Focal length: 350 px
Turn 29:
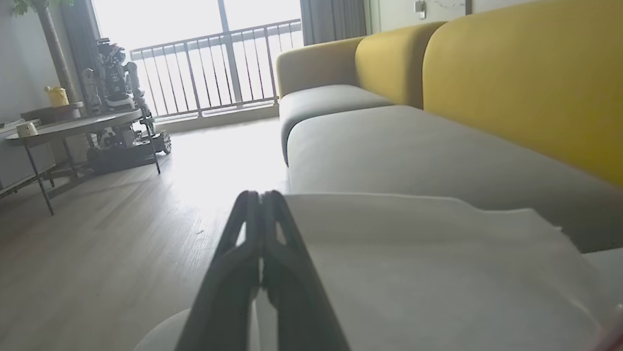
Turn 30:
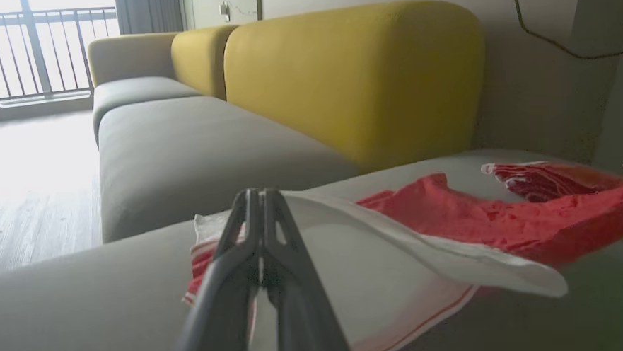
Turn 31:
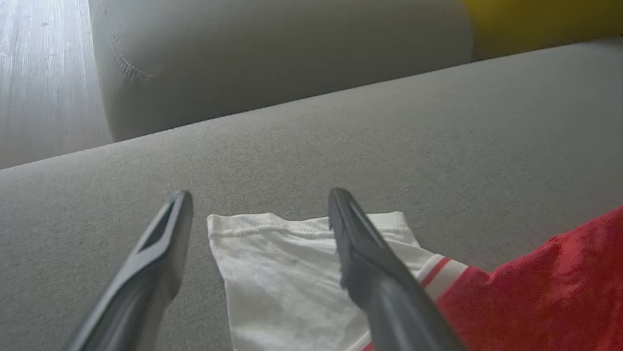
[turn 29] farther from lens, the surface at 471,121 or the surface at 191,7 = The surface at 191,7.
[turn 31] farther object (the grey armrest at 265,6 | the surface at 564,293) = The grey armrest at 265,6.
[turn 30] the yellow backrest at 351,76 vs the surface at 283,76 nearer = The yellow backrest at 351,76.
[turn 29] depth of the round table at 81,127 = 1.78 metres.
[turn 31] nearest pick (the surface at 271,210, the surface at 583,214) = The surface at 271,210.
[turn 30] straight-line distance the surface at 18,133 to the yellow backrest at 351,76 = 2.79 metres.
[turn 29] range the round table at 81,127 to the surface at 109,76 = 0.81 metres.
